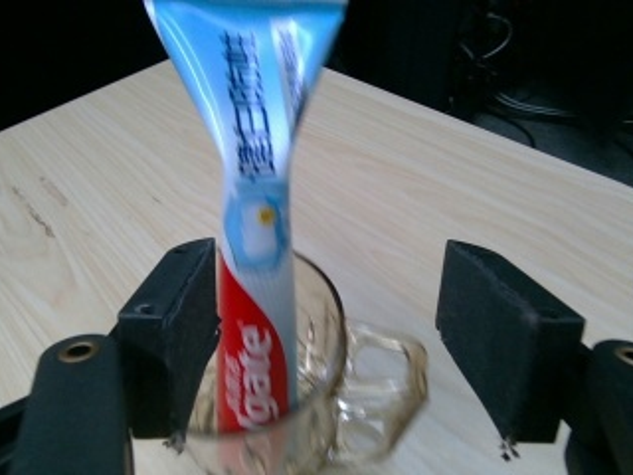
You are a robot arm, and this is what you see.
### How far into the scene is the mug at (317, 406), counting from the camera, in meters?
The mug at (317, 406) has a depth from the camera of 0.145 m.

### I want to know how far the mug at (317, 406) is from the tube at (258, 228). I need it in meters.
distance from the mug at (317, 406) to the tube at (258, 228) is roughly 0.065 m

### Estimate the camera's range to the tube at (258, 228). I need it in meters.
The distance from the camera to the tube at (258, 228) is 0.127 m.

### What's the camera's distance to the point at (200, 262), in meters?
The depth of the point at (200, 262) is 0.086 m.

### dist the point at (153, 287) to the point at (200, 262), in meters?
A straight line from the point at (153, 287) to the point at (200, 262) would be 0.013 m long.

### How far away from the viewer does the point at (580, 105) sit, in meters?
By my estimate, the point at (580, 105) is 1.398 m from the camera.

